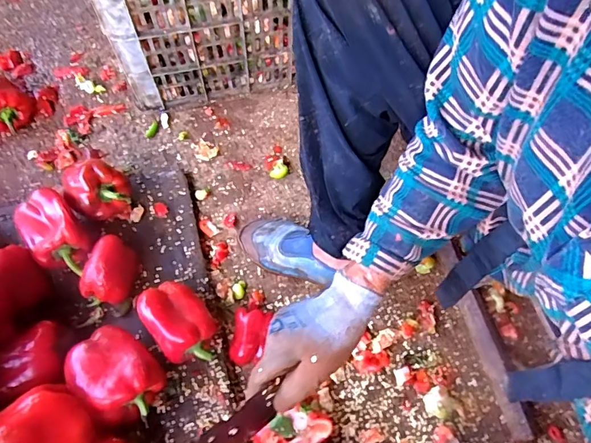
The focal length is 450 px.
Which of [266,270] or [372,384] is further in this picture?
[266,270]

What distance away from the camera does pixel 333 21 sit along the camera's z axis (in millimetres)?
456

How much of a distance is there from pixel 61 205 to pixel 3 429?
1.005ft

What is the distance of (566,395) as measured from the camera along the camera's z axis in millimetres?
404

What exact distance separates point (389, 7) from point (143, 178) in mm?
514

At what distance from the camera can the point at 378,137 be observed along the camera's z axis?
526 mm

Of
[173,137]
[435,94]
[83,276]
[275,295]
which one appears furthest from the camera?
[173,137]

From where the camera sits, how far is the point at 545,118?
0.880ft

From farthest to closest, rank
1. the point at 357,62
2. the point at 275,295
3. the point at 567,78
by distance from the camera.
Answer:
the point at 275,295 > the point at 357,62 > the point at 567,78

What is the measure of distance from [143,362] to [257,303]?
193mm

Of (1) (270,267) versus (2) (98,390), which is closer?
(2) (98,390)

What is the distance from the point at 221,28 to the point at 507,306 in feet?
2.072

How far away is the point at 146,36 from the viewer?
69.7 centimetres

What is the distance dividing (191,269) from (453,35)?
1.650 feet

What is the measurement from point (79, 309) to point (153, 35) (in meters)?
0.436

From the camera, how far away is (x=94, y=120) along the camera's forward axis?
0.845 meters

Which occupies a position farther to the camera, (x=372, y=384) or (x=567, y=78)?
(x=372, y=384)

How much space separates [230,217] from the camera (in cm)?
75.7

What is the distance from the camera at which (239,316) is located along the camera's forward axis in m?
0.666

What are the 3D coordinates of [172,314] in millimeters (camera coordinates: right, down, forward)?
(-166, 125, 601)

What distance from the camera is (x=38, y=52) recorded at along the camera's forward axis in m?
0.918

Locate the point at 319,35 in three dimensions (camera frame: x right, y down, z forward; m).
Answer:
(0.025, -0.200, 0.479)

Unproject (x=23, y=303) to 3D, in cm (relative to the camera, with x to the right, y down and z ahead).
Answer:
(-37.6, 11.3, 61.4)
